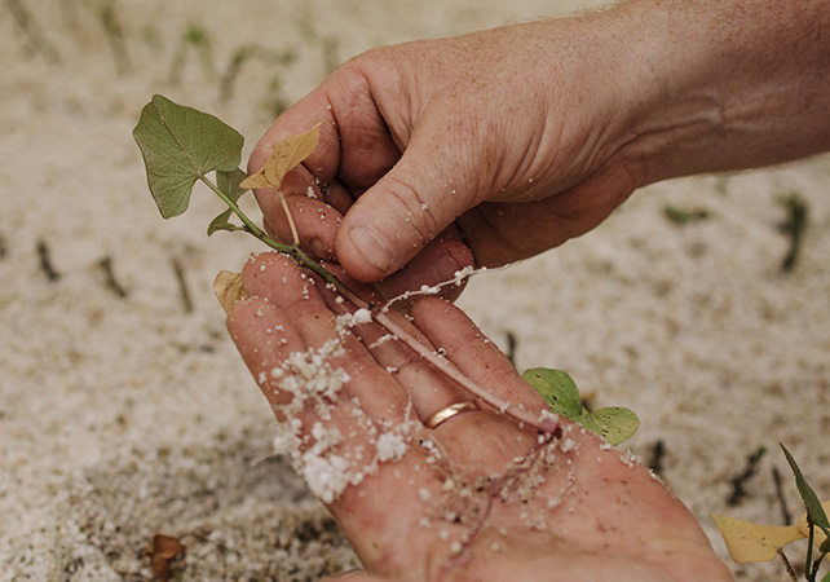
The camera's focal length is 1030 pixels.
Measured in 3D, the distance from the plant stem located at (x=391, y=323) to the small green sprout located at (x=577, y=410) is 0.080 meters.
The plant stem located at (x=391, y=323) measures 0.004 meters across.
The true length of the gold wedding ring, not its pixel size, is 0.021 meters.
